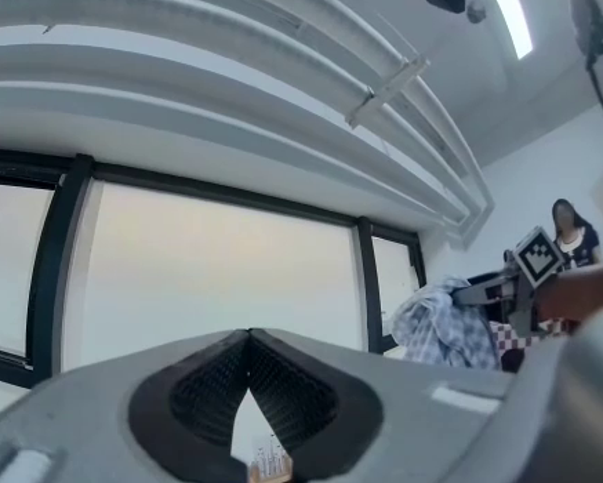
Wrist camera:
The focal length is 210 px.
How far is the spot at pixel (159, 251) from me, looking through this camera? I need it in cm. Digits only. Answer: 72.3
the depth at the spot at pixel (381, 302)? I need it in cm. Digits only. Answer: 146.7
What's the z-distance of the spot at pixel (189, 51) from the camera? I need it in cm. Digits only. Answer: 47.2
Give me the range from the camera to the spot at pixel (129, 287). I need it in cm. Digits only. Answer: 61.7
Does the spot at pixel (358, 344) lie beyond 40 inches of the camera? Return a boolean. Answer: true
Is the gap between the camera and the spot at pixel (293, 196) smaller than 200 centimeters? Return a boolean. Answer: true
